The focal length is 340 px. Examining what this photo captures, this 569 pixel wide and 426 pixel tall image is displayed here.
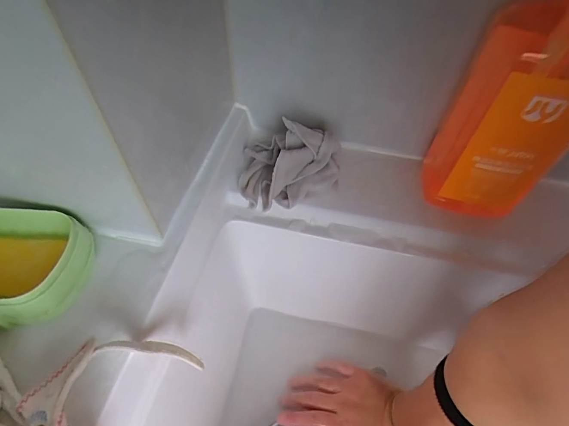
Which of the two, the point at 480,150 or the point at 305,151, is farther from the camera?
the point at 305,151

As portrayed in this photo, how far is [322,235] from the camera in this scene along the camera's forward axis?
35.6cm

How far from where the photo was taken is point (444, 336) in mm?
433

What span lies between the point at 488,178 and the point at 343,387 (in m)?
0.29

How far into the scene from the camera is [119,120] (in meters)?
0.37

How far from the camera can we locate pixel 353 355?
473 millimetres

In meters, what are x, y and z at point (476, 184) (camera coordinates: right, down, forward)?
(0.181, -0.027, 0.323)

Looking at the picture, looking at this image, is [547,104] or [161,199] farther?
[161,199]

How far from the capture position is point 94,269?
27.6cm

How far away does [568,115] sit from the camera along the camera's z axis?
250mm

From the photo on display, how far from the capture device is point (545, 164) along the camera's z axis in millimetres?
292

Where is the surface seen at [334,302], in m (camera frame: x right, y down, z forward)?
(0.064, 0.115, 0.442)

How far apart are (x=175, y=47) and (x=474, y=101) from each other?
0.982 feet

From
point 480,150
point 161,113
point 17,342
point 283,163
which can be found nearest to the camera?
point 17,342

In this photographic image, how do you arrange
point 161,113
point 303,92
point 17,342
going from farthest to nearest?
point 303,92
point 161,113
point 17,342

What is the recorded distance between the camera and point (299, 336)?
47.6cm

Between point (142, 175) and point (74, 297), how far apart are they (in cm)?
17.1

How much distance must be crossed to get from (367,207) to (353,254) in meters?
0.05

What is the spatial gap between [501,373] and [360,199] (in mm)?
199

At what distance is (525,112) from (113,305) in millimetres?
340

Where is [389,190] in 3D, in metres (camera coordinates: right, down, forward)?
(0.117, -0.025, 0.384)

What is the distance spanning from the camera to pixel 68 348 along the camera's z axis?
0.790ft

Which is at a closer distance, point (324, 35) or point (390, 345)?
point (324, 35)
